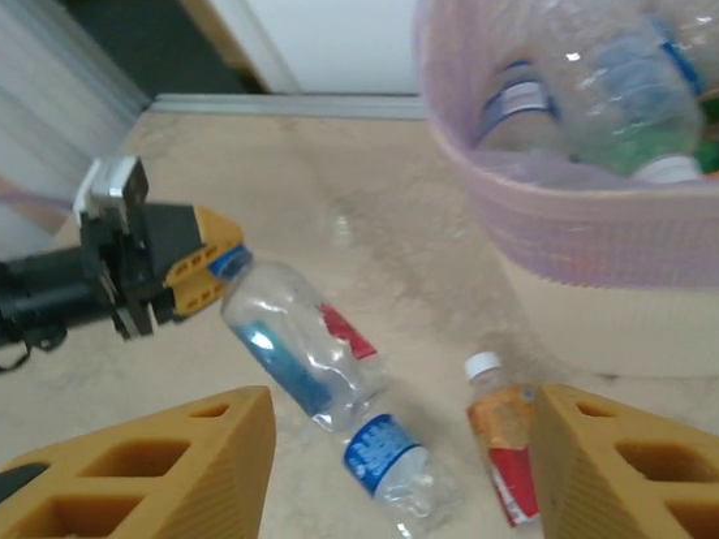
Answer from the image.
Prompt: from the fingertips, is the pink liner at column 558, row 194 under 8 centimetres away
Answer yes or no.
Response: No

